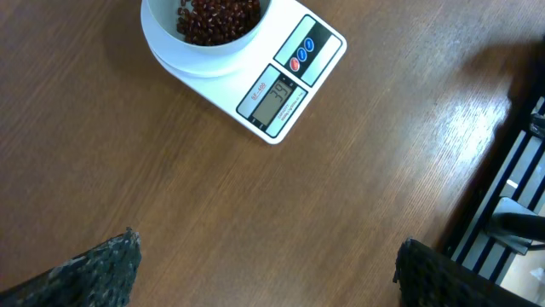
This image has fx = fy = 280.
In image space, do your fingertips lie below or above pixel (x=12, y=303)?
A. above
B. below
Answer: A
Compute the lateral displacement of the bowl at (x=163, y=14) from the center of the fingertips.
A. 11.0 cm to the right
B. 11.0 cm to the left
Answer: B
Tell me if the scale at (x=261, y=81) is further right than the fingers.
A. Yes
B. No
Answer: B
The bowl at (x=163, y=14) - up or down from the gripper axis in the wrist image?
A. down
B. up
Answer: B
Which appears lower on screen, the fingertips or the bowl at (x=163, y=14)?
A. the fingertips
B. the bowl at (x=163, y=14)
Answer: A
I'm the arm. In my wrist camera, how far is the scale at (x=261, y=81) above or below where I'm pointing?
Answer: 0.8 cm up.
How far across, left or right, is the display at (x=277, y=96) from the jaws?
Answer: 0.5 cm to the right.
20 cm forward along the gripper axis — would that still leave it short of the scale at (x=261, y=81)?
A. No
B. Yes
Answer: B
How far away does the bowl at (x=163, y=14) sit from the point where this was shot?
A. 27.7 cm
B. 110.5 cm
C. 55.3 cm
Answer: A
